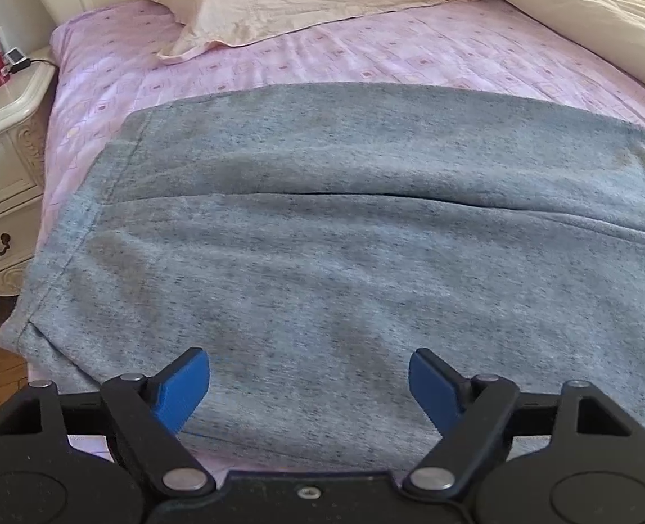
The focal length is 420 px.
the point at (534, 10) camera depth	60.4 centimeters
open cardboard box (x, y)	not in the image
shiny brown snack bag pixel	not in view
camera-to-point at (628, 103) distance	43.4 centimeters
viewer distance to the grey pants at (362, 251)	29.1 centimeters
